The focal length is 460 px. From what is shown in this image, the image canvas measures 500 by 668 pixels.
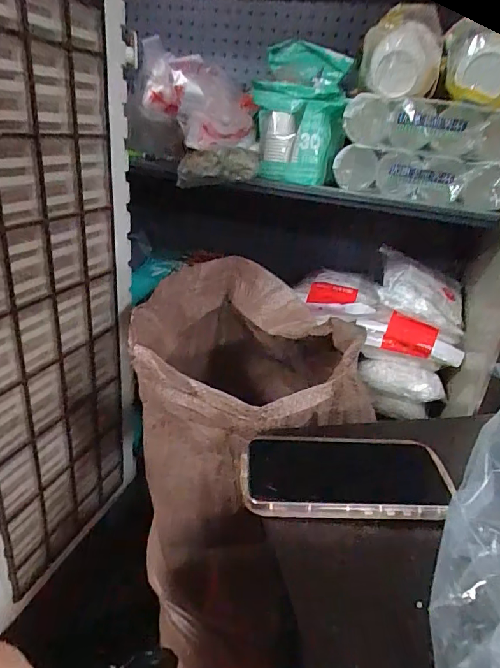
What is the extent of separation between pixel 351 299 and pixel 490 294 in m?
0.244

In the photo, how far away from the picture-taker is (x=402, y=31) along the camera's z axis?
70.3 centimetres

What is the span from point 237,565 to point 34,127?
546 millimetres

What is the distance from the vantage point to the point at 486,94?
692 mm

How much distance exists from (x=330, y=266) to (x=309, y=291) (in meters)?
0.240

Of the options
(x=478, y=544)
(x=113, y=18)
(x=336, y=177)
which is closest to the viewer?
(x=478, y=544)

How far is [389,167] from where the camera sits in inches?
29.91

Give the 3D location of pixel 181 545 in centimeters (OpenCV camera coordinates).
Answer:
(-8.1, 25.3, 54.3)

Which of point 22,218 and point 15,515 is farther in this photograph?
point 15,515

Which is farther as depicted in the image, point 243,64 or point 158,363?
point 243,64

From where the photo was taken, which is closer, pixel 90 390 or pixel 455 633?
pixel 455 633

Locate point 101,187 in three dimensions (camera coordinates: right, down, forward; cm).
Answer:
(-20.1, -19.9, 63.5)

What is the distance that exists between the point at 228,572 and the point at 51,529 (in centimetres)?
32.5

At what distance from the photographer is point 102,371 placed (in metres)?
0.719

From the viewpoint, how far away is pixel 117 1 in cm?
58.5

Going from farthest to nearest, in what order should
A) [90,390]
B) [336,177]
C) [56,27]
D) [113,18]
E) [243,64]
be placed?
1. [243,64]
2. [336,177]
3. [90,390]
4. [113,18]
5. [56,27]

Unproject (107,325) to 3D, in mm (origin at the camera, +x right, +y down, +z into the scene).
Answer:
(-215, -13, 701)

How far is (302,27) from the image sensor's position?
96.2 centimetres

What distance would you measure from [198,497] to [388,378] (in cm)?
51.9

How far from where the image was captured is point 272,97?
80.1 cm

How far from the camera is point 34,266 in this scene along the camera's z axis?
551mm

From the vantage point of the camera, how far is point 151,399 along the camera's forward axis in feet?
1.573

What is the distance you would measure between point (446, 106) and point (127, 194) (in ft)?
1.662
